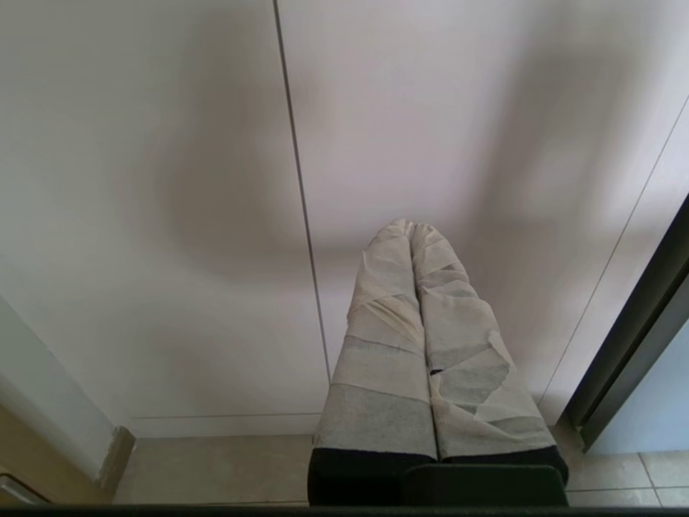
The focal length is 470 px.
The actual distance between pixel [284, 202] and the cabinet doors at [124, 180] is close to 7.5 inches.
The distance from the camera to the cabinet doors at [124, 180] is 23.2 inches.
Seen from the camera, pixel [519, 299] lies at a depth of 30.4 inches.
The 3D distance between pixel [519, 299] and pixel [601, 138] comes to 11.8 inches.
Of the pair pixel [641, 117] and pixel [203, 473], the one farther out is pixel [203, 473].
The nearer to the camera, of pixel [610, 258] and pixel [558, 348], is pixel [610, 258].
